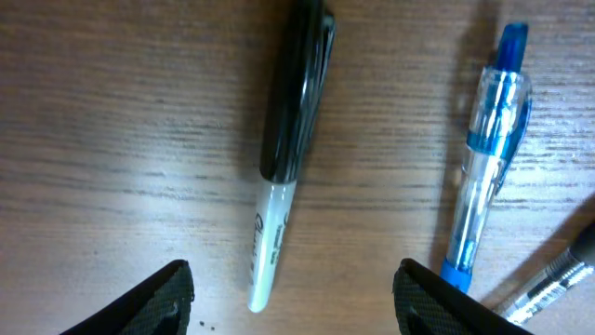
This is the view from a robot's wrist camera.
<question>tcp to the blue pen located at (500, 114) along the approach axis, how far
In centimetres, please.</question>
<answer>0.7</answer>
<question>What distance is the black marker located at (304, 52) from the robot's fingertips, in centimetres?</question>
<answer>6.6</answer>
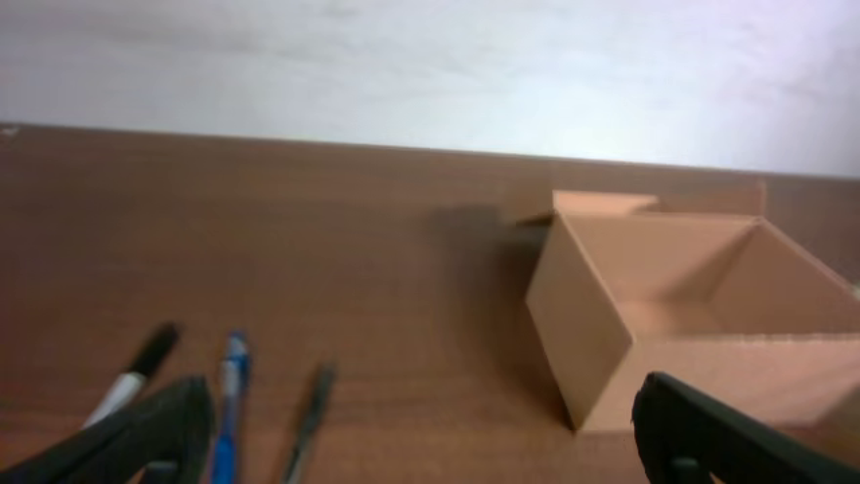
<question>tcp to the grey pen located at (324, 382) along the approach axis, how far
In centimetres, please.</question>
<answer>16.5</answer>
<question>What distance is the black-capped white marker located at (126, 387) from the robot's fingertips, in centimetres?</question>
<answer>27.7</answer>
